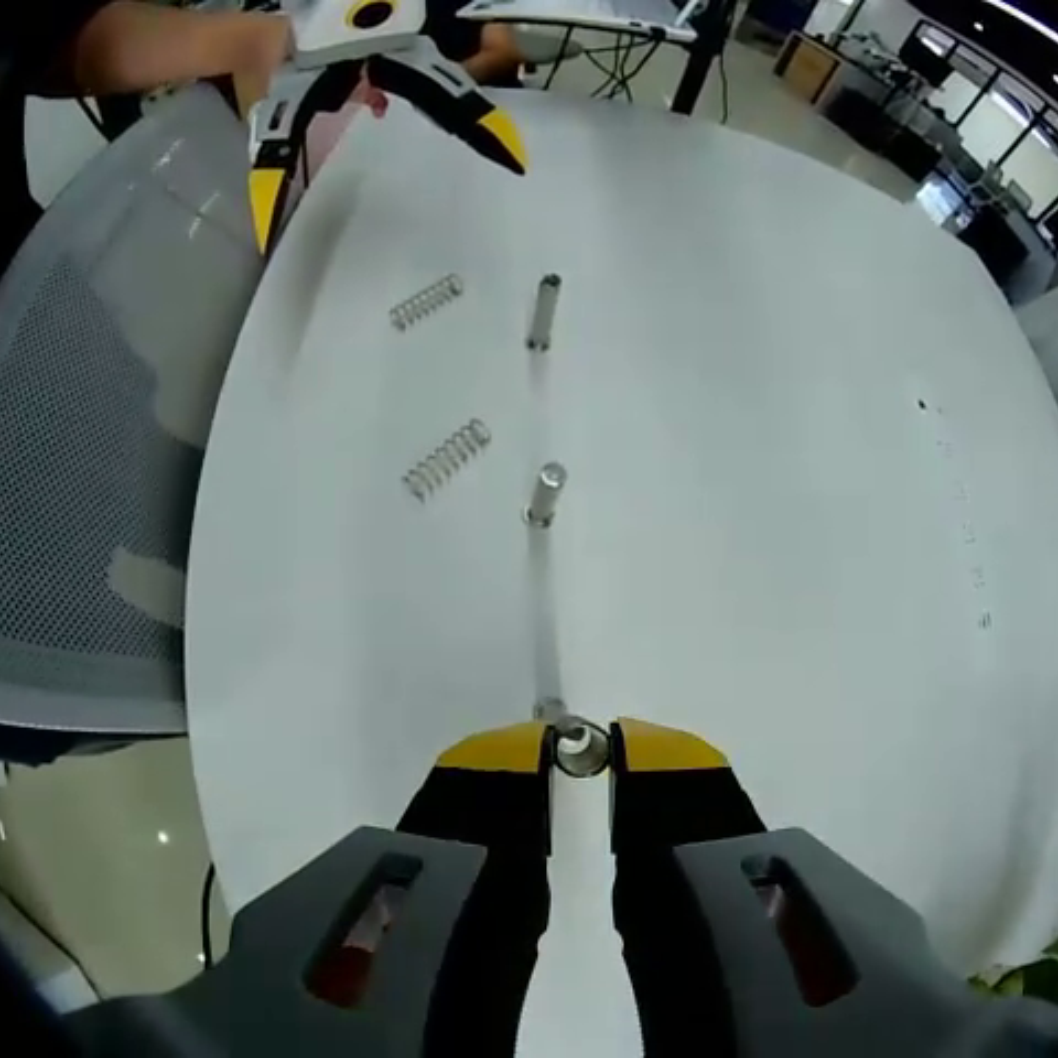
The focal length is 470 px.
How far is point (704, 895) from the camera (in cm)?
4.3
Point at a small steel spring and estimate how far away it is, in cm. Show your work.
Position in the image: (470, 439)
Edges: (410, 492), (485, 427)
Size in the image = √((485 − 410)² + (492 − 427)²) = 99 px
True size ≈ 5.5 cm
Depth = focal length × true size ÷ size in the image = 470 × 5.5 ÷ 99 = 26.1 cm
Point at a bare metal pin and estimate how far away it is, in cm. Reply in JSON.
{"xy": [538, 340], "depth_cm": 27.1}
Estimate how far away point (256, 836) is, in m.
0.164
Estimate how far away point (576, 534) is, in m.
0.246
